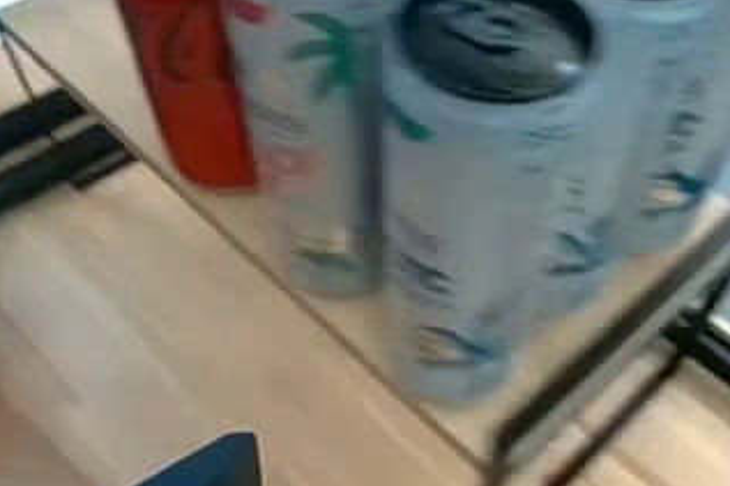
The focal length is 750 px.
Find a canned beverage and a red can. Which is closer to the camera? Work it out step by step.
Canned beverage: pixel (491, 47), depth: about 18.9 cm
Red can: pixel (185, 86), depth: about 31.4 cm
Depths: 18.9 < 31.4
Answer: canned beverage
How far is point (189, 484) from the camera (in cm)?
8.6
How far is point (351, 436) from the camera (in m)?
0.455
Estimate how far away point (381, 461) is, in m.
0.447
